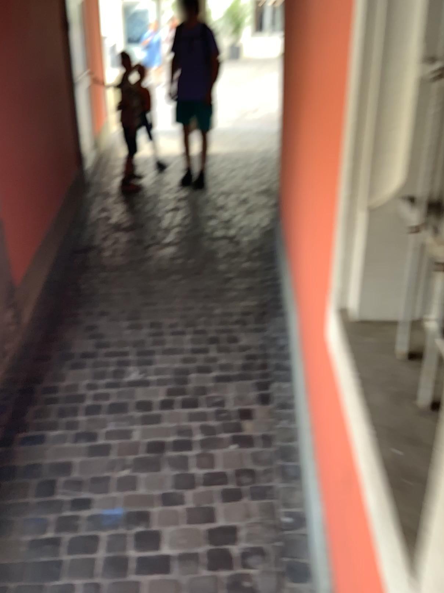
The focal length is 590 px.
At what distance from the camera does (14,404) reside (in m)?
2.55

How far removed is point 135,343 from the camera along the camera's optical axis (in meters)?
3.03

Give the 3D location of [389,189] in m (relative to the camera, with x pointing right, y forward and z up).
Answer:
(0.34, 1.21, 0.22)

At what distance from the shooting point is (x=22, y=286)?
3.27 meters

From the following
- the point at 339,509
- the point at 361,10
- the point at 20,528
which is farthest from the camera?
the point at 20,528

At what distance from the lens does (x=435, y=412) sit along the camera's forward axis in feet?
3.33

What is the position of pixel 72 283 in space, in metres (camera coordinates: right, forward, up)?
(-0.94, 3.72, 0.08)

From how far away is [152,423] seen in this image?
2430 millimetres

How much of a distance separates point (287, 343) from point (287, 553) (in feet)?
4.31

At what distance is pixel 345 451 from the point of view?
135 centimetres

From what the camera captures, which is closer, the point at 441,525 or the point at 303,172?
the point at 441,525

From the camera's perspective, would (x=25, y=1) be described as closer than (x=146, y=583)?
No

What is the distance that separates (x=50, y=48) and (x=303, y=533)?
4.12 m

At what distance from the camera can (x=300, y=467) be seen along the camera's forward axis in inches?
85.0

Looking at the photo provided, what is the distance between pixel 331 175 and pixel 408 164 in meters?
0.50

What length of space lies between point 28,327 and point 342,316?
2.23m

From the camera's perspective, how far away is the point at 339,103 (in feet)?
4.61

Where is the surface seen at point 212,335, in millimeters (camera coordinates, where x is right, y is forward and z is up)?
(-48, 3105, -203)

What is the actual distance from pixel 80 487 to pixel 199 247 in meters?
2.49

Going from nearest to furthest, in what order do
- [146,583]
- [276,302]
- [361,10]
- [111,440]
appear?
1. [361,10]
2. [146,583]
3. [111,440]
4. [276,302]

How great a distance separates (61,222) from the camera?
4.64 m

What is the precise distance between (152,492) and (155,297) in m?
1.63

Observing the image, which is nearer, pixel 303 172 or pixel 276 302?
pixel 303 172
